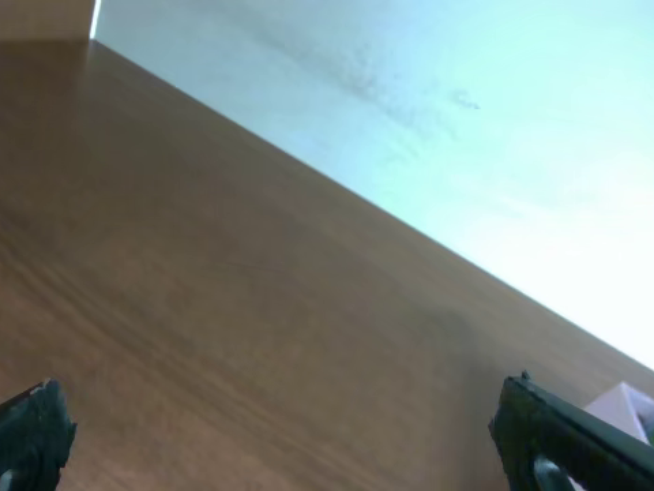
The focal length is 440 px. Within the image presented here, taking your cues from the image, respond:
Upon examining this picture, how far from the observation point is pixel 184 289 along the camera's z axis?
1.077 feet

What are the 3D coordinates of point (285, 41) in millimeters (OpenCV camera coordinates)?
(-55, -265, 572)

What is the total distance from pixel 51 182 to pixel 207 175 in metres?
0.166

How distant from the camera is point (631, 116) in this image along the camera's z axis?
508 millimetres

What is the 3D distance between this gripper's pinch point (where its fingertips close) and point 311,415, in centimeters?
21.8

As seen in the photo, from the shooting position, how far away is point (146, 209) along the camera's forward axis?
0.382m

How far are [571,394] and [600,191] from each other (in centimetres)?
23.8

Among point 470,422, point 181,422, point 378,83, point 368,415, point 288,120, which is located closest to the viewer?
point 181,422

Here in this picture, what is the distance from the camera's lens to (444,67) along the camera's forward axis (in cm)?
53.7

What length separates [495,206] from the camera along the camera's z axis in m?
0.588

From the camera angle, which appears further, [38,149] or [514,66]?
[514,66]

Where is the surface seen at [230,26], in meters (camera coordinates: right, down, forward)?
(-0.130, -0.294, 0.583)

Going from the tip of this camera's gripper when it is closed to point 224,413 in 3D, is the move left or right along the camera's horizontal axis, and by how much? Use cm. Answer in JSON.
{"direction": "left", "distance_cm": 5.3}

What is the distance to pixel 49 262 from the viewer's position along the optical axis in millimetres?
286

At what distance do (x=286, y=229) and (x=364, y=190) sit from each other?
0.195m

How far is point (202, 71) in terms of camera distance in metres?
0.620

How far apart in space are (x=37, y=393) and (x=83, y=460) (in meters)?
0.162

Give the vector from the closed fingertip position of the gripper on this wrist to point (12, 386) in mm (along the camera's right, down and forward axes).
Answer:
(-154, 40, 121)

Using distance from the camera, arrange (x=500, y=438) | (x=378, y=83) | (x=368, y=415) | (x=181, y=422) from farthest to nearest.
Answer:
(x=378, y=83), (x=368, y=415), (x=181, y=422), (x=500, y=438)

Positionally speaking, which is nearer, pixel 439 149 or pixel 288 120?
pixel 439 149

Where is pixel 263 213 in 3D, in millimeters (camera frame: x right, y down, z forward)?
(-69, -34, 470)

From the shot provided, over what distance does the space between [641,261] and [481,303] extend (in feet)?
0.668

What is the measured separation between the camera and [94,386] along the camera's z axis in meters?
0.237

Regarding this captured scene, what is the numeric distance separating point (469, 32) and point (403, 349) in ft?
1.198

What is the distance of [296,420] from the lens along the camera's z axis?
11.29 inches

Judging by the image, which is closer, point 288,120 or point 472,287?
point 472,287

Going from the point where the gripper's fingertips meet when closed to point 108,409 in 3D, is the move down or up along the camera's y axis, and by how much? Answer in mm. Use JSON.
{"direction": "down", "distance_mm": 56}
